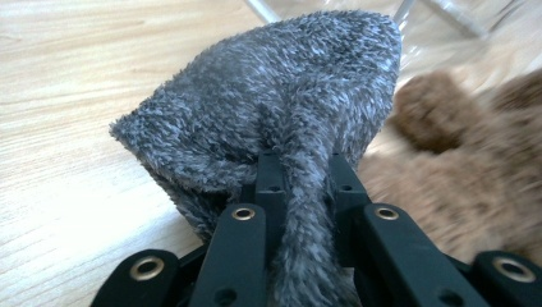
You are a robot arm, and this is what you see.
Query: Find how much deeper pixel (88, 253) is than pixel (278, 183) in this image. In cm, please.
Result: The gap is 6.7cm.
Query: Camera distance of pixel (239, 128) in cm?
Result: Close to 11.4cm.
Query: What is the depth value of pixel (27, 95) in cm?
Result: Around 19.2cm.
